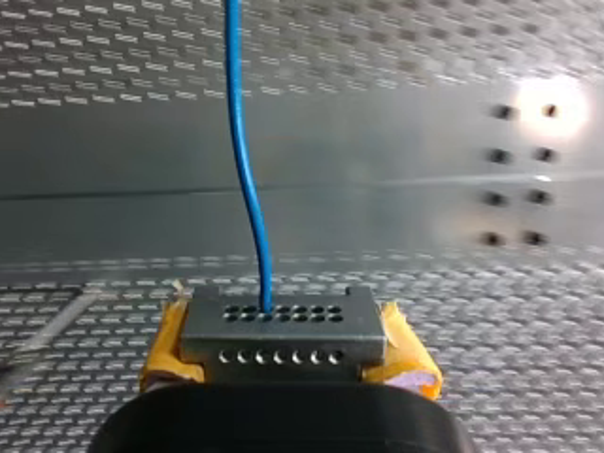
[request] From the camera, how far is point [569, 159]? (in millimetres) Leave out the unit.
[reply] 405
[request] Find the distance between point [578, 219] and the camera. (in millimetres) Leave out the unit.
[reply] 415
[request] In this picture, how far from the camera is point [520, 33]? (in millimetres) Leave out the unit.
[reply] 387
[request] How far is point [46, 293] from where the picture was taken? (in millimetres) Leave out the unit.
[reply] 439
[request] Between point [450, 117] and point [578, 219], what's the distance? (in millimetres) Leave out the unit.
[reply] 118
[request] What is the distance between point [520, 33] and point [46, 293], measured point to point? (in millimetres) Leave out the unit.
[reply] 392
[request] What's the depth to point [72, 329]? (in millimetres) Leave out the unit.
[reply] 445
